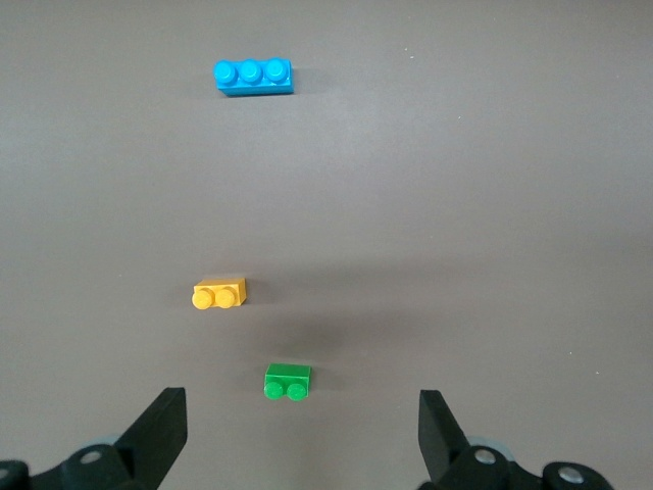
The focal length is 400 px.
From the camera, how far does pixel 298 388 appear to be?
0.554m

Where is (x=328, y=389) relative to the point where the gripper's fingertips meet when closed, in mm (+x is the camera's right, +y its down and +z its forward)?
(8, 151, 437)

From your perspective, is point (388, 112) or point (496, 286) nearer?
point (388, 112)

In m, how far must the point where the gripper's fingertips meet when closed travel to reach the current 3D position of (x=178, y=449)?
0.095

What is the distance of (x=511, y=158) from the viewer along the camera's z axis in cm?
54.1

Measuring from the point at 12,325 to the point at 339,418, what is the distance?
1.692 ft

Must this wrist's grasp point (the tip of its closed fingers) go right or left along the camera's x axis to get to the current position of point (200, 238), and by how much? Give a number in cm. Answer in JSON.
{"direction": "left", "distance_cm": 17.5}

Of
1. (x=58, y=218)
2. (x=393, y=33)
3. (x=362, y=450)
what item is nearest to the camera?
(x=393, y=33)

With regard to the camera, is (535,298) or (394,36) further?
(535,298)

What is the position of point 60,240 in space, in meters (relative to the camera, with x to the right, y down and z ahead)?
(-0.392, -0.013, 0.571)

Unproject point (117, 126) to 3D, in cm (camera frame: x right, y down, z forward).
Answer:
(-29.3, -17.1, 54.3)

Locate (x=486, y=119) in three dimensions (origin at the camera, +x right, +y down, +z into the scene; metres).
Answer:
(0.212, -0.176, 0.534)

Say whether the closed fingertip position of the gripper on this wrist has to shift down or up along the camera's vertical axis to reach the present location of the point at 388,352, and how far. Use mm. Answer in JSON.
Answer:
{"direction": "down", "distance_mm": 92}

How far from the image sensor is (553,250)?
0.560 m

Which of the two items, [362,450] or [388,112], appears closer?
[388,112]

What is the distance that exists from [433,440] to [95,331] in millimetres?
608

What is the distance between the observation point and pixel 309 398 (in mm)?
605

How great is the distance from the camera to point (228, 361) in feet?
1.959

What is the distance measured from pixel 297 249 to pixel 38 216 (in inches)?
14.87

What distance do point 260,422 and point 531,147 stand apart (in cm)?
56.5

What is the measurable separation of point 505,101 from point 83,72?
57.3 centimetres

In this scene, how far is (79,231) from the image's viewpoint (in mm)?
568

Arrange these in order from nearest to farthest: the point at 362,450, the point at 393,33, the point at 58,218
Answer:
1. the point at 393,33
2. the point at 58,218
3. the point at 362,450

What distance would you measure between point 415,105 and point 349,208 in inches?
6.49

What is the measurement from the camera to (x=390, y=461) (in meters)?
0.620

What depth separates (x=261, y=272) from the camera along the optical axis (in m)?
0.574

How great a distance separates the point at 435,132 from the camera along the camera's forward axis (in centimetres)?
53.7
